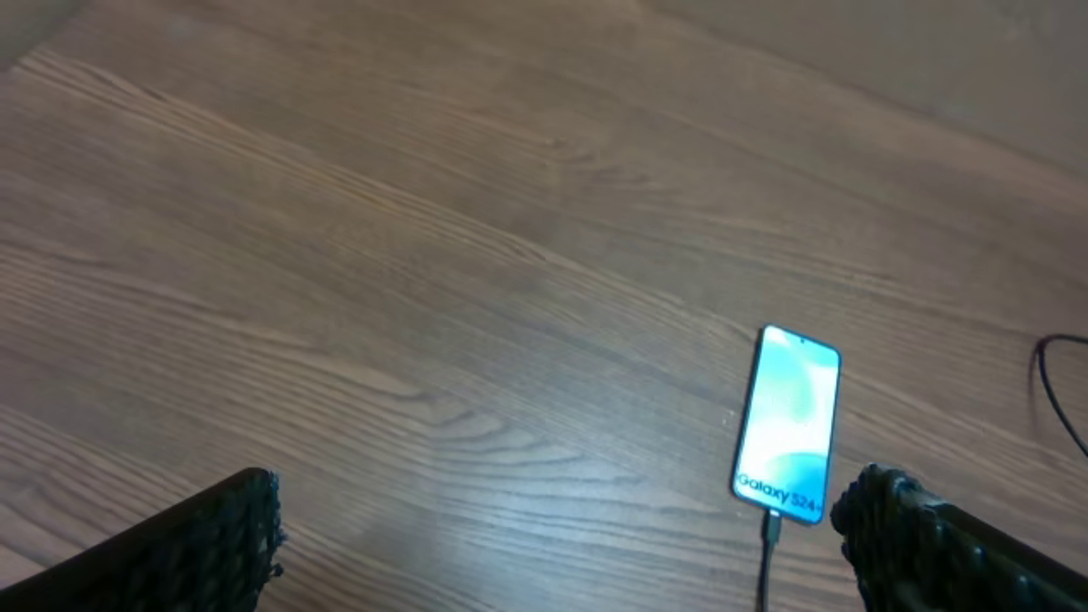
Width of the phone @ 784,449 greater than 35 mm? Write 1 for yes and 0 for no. 1
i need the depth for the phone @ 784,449 about 450 mm
